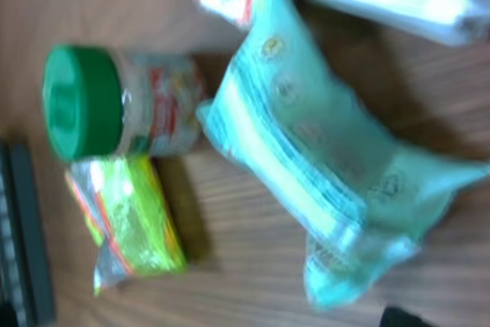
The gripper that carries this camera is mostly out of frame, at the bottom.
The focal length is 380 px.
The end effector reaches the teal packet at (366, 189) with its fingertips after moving 5.5 cm right, 1.8 cm up and 4.0 cm forward.
